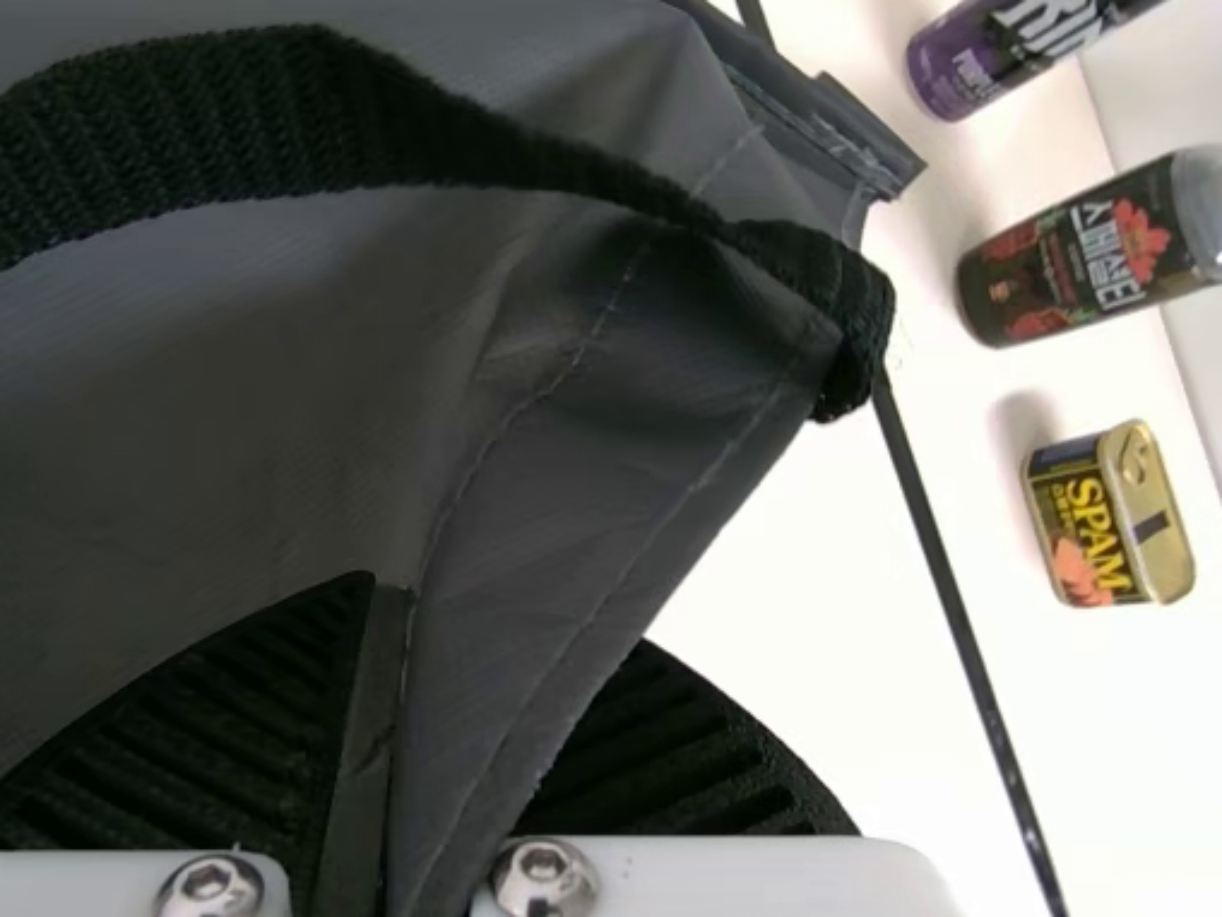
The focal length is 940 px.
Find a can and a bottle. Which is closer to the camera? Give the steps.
Can: pixel (1102, 499), depth ~ 49.0 cm
Bottle: pixel (1172, 229), depth ~ 41.9 cm
Depths: 41.9 < 49.0
Closer: bottle
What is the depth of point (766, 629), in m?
0.418
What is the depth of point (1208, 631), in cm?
59.0
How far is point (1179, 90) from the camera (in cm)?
57.8
